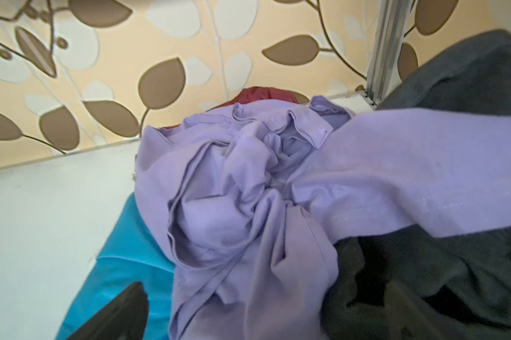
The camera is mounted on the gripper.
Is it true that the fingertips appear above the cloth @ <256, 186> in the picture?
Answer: No.
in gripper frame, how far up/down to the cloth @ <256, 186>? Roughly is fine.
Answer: Shift 3 cm down.
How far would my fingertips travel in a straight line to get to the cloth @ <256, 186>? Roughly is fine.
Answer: My estimate: 12 cm.
